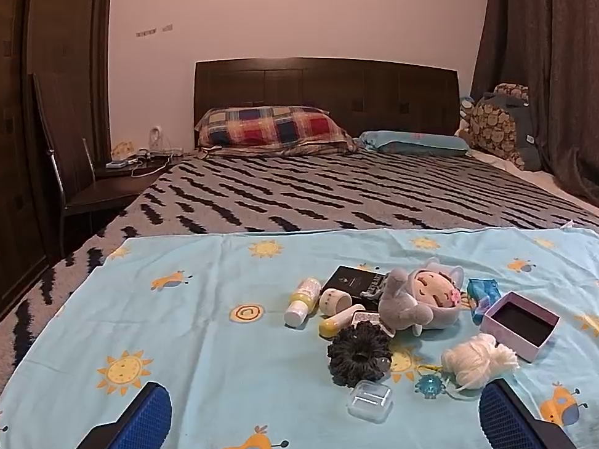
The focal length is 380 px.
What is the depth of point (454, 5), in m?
1.737
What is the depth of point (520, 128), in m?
1.613
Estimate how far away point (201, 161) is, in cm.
147.5
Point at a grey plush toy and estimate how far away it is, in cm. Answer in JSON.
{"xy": [401, 310], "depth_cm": 38.7}
